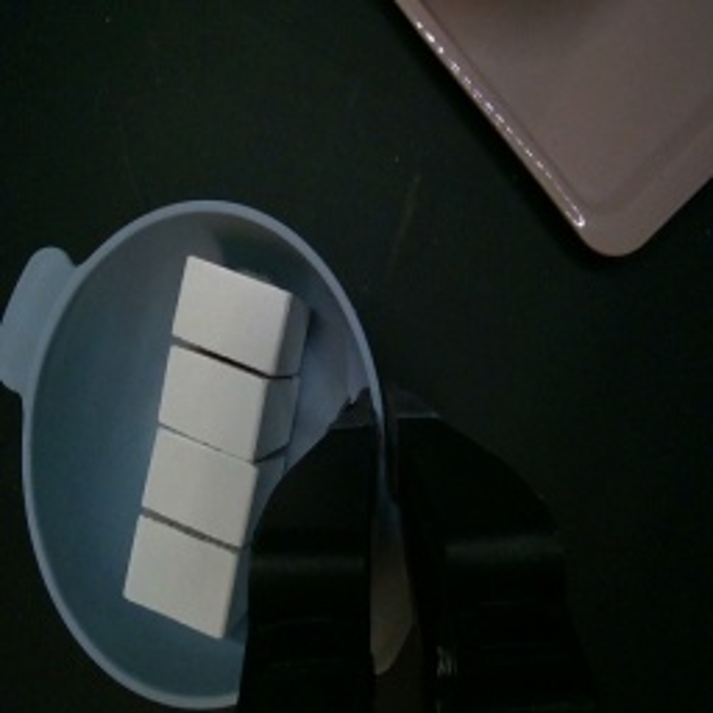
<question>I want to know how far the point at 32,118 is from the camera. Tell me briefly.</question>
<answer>Depth: 18.5 cm.</answer>
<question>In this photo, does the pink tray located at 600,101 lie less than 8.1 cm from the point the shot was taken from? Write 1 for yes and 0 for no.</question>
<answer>0</answer>
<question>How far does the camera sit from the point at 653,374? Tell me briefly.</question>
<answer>It's about 15.6 cm away.</answer>
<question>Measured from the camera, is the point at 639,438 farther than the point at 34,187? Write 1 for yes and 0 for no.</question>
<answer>0</answer>
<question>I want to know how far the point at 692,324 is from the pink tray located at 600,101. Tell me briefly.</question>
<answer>Just about 6.9 cm.</answer>
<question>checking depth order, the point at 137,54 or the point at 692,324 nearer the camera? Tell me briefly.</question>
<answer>The nearer one is the point at 692,324.</answer>
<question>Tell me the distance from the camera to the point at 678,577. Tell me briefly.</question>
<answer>That's 15.2 cm.</answer>
